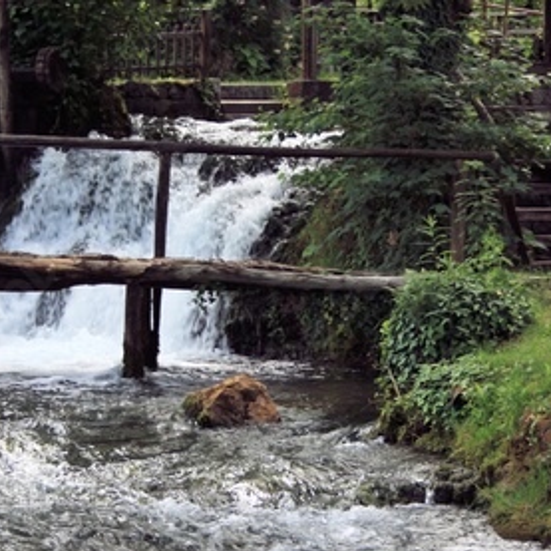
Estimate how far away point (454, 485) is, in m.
7.316
